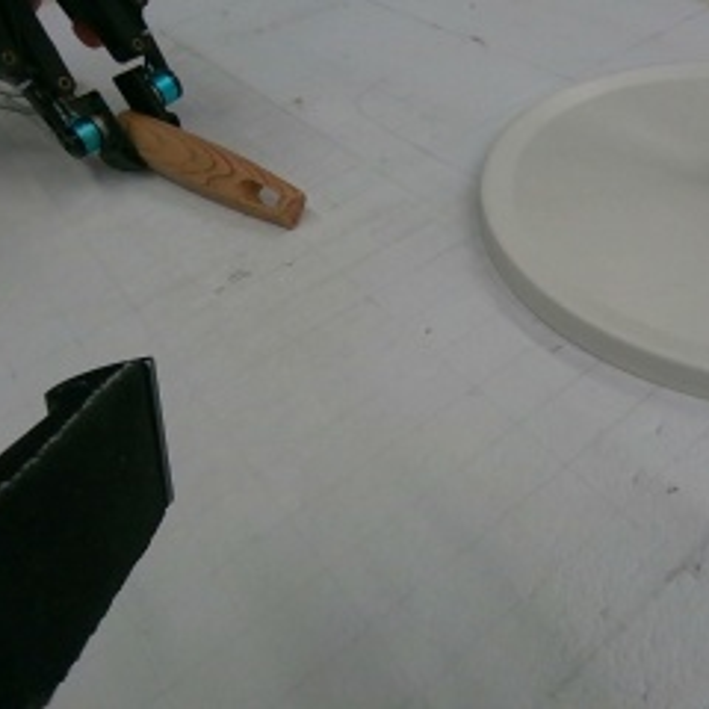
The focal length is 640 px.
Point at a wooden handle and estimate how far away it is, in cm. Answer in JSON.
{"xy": [181, 155], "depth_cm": 28.9}
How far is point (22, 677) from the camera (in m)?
0.062
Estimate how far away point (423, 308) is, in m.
0.233
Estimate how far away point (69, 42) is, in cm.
45.2
